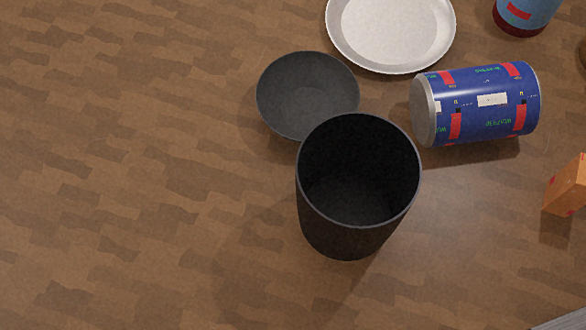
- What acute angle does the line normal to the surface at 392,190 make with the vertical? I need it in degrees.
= 87
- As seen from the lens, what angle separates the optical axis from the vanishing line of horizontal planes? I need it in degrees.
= 67
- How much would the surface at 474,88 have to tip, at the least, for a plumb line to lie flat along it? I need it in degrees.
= 87
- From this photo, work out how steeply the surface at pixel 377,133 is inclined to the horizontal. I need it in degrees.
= 89
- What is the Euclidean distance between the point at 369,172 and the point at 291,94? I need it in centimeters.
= 12.4
